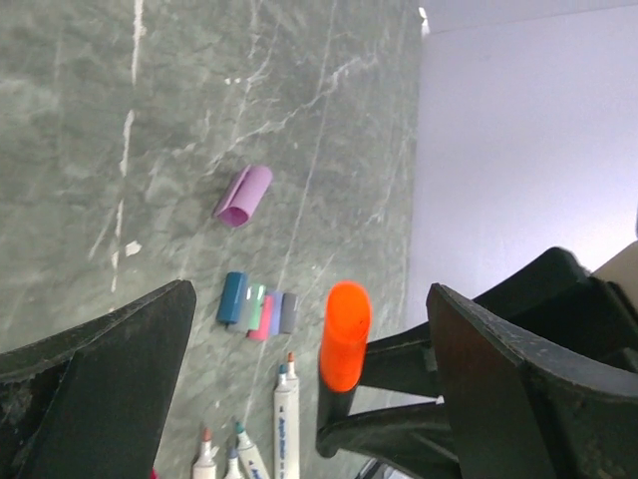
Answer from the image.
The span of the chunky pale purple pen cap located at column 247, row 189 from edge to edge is 0.8 inches.
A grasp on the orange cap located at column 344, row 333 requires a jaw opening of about 0.6 inches.
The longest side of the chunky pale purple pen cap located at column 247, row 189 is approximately 1.6 inches.
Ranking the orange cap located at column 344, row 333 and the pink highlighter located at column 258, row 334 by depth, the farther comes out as the pink highlighter.
